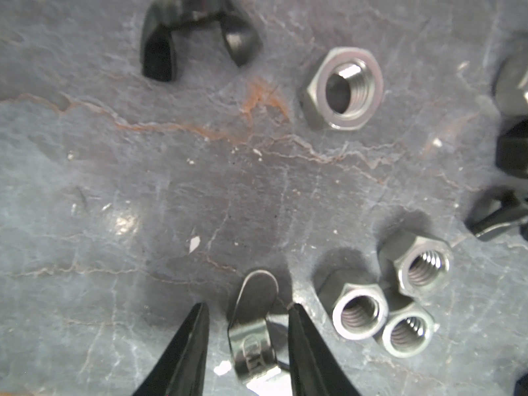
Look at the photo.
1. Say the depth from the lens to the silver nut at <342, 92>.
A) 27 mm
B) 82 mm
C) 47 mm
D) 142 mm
B
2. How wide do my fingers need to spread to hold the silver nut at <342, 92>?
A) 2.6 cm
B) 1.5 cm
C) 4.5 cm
A
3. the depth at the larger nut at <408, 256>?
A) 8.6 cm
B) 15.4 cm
A
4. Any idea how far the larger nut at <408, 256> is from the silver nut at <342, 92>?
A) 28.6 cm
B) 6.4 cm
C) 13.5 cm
B
